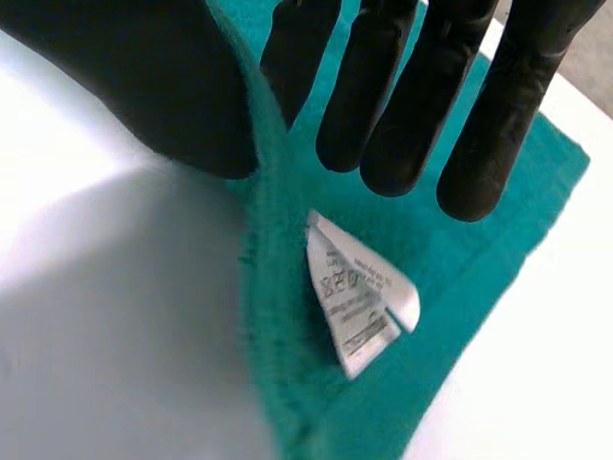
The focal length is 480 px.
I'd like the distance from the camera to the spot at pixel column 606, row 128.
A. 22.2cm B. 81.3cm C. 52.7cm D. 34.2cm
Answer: C
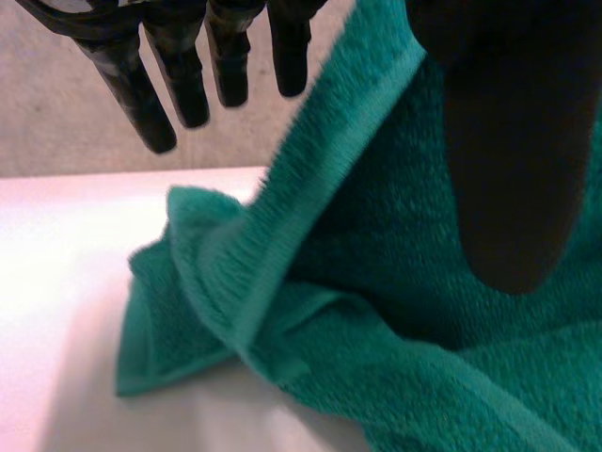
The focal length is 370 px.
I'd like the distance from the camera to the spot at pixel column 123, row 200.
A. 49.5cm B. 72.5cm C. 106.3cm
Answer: A
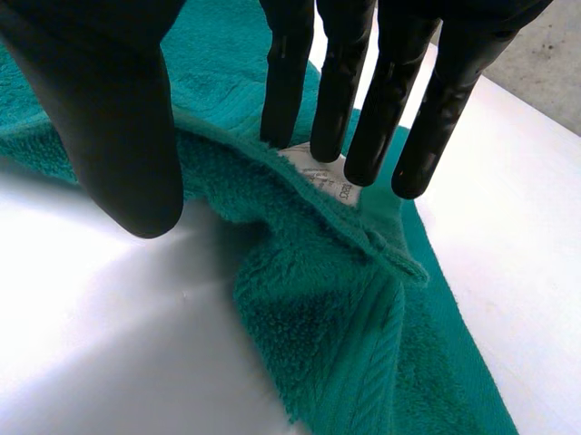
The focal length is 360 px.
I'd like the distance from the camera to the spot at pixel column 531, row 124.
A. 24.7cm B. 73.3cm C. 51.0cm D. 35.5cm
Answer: C
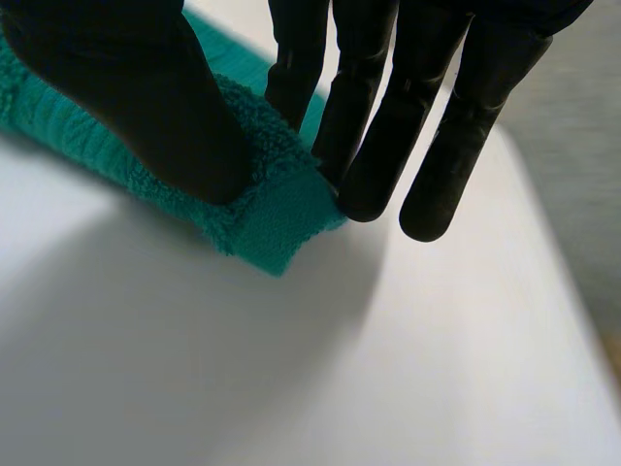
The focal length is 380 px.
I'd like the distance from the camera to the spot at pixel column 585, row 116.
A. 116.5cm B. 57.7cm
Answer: B
